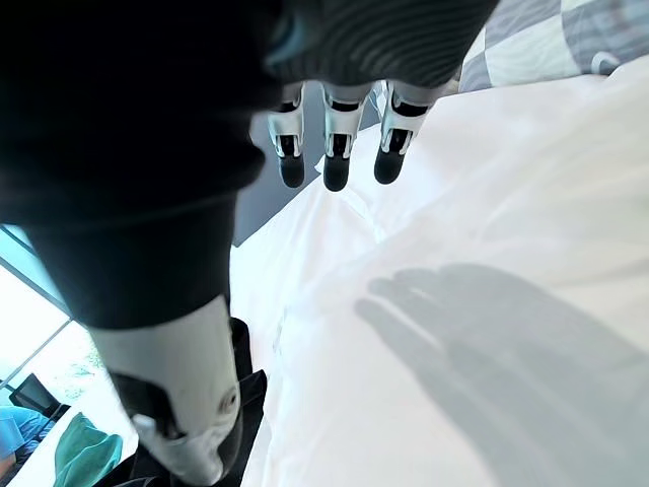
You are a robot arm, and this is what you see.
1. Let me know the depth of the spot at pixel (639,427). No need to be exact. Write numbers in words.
fourteen centimetres
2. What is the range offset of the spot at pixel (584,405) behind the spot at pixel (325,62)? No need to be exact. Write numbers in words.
nine centimetres
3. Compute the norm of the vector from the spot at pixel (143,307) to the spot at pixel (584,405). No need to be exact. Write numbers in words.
twenty-one centimetres
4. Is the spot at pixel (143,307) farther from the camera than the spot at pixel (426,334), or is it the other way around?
the spot at pixel (426,334)
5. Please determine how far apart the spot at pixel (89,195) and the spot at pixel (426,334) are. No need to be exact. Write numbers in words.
twenty-four centimetres
